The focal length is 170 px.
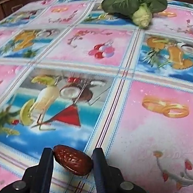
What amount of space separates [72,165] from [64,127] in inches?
2.27

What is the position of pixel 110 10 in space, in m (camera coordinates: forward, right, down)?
(0.343, 0.035, -0.188)

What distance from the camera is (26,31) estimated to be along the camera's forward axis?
1.165ft

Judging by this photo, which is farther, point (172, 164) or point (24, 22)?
point (24, 22)

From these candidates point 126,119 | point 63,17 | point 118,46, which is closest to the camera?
point 126,119

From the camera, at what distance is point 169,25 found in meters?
0.318

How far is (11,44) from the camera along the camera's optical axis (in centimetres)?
31.8

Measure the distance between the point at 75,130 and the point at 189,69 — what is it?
17.1 centimetres

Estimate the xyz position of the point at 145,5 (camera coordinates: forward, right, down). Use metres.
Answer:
(0.294, 0.100, -0.178)

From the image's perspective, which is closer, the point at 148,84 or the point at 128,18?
the point at 148,84

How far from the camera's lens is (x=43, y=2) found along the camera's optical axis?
50.6 cm

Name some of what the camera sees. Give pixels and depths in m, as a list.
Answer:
- patterned counter (171, 138): 0.143 m
- reddish date (72, 159): 0.108 m

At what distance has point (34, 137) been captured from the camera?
154mm

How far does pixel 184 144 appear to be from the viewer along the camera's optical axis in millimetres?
137

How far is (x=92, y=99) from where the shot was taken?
183mm

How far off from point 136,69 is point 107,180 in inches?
6.32

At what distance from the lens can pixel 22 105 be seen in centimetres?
18.7

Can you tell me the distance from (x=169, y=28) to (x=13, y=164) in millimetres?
345
